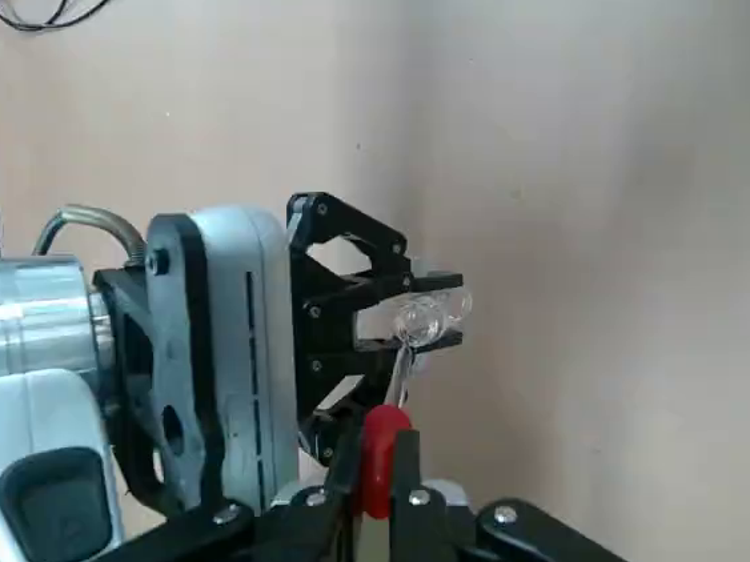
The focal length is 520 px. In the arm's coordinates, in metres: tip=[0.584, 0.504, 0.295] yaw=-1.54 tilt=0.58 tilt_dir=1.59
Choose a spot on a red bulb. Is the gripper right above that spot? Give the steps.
Red bulb: pixel (378, 448)
Where the gripper would land: (607, 310)
Gap right in the picture ≈ 0.007 m, after correcting for the viewing angle (in raw pixels, the point is left of the landing spot)
Gap up in the picture ≈ 0.008 m, after correcting for the viewing angle (in raw pixels, the point is below the landing spot)
Picture right, in the arm's axes = (cos(yaw), sin(yaw)) = (cos(-1.54), sin(-1.54)) = (0.031, -1.000)
Picture up, in the arm's axes = (-sin(yaw), cos(yaw)) = (1.000, 0.031)
Move = gap right * picture right + gap up * picture up = 0.007 * (0.031, -1.000) + 0.008 * (1.000, 0.031) = (0.008, -0.007) m
Target = tip + move = (0.584, 0.504) + (0.008, -0.007) = (0.592, 0.497) m
Length of the move = sqrt(0.008^2 + (-0.007)^2) = 0.011 m
Lined up (within 0.02 m)? 0.011 < 0.02, so yes
